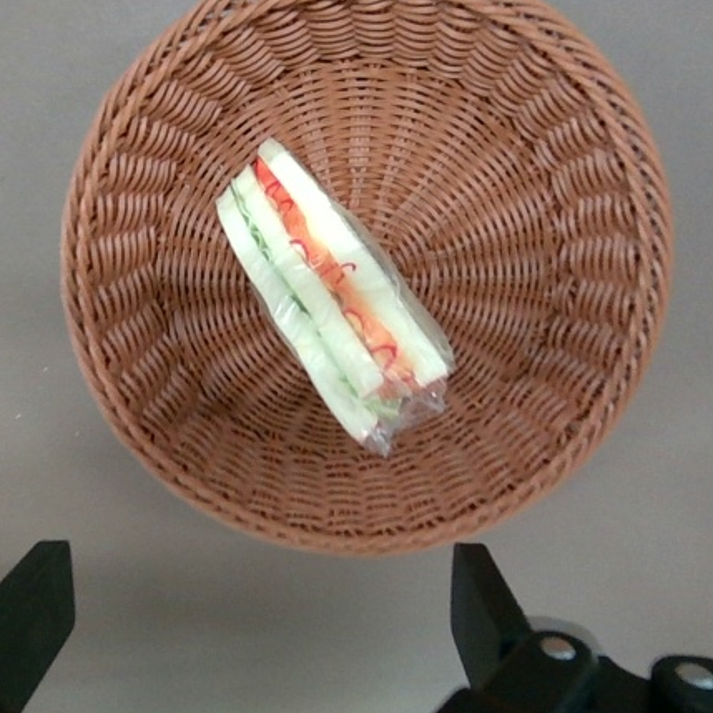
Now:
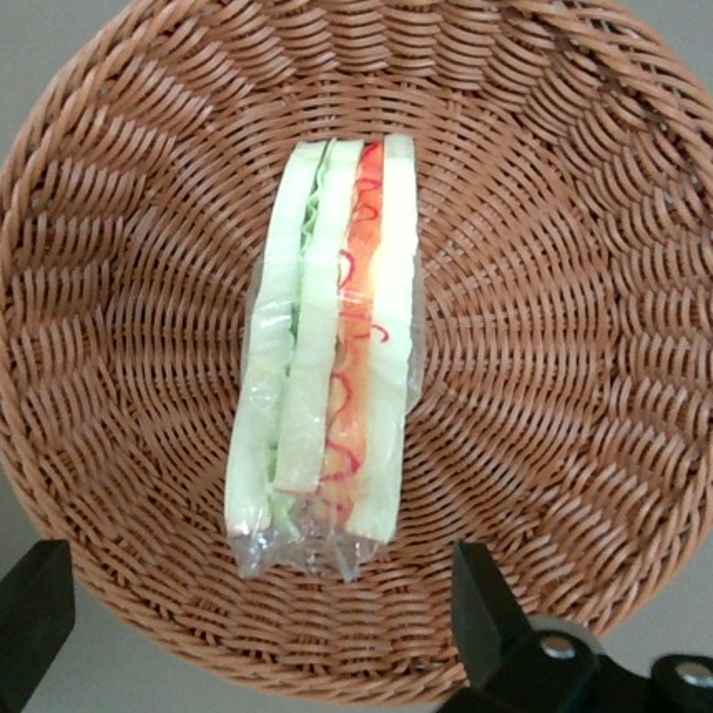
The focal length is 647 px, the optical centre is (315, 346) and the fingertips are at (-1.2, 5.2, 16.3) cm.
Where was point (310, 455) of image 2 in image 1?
[367, 367]
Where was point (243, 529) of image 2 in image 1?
[365, 432]
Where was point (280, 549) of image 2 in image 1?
[393, 427]
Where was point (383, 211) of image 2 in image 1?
[293, 197]
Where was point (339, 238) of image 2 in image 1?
[283, 236]
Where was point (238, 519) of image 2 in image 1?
[358, 429]
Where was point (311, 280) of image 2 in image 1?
[288, 273]
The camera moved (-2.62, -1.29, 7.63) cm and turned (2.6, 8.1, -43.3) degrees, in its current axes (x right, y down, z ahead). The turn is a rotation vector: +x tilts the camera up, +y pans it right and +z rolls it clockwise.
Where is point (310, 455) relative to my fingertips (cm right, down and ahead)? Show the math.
In image 1: (367, 367)
Lens distortion: small
Without the rotation = (367, 367) rotated by (-2.6, -8.1, 43.3) degrees = (245, 391)
Shift in x = 245 - 310 = -65 px
Pixels from centre = 245 - 315 = -70 px
Depth = (focal length · move right - pixels from centre · move ahead) / shift = (647 · (-2.62) - (-70) · 7.63) / (-65) = (-1695.14 - (-534.1)) / (-65) = -1161.04 / (-65) = 17.9 cm
Right of the camera = (x - centre x) · depth / focal length = (310 - 315) · 17.9 / 647 = -0.1 cm
Down from the camera = (y - centre y) · depth / focal length = (455 - 346) · 17.9 / 647 = 3.0 cm
Offset = (right, down, depth) - fingertips = (-0.1, 3.0, 17.9) - (-1.2, 5.2, 16.3) = (1.1, -2.2, 1.6) cm
Between the fingers? no
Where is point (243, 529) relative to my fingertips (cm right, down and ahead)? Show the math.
In image 1: (365, 432)
Lens distortion: small
Without the rotation = (365, 432) rotated by (-2.6, -8.1, 43.3) degrees = (198, 438)
Shift in y = 438 - 529 = -91 px
Pixels from centre = 438 - 346 = 92 px
Depth = (focal length · move down - pixels from centre · move ahead) / shift = (647 · (-1.29) - 92 · 7.63) / (-91) = (-834.63 - 701.96) / (-91) = -1536.59 / (-91) = 16.9 cm
Right of the camera = (x - centre x) · depth / focal length = (243 - 315) · 16.9 / 647 = -1.9 cm
Down from the camera = (y - centre y) · depth / focal length = (529 - 346) · 16.9 / 647 = 4.8 cm
Offset = (right, down, depth) - fingertips = (-1.9, 4.8, 16.9) - (-1.2, 5.2, 16.3) = (-0.7, -0.4, 0.6) cm
Between the fingers? maybe
